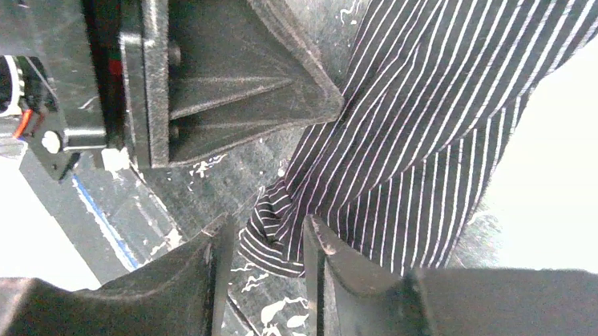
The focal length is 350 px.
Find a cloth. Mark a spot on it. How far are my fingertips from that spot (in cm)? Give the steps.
Where the fingertips would meet: pixel (266, 221), depth ≈ 14.9 cm
Cloth: pixel (460, 43), depth ≈ 13.8 cm
Ahead = object depth - fingertip depth = 13.8 - 14.9 = -1.1 cm
Right of the fingertips ≈ 7.8 cm
Down from the fingertips ≈ -7.2 cm
Straight-line distance = √(ahead² + right² + down²) = √((-1.1)² + 7.8² + (-7.2)²) = 10.7 cm
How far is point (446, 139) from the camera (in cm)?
14.4
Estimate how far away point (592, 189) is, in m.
0.15
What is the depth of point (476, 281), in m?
0.03
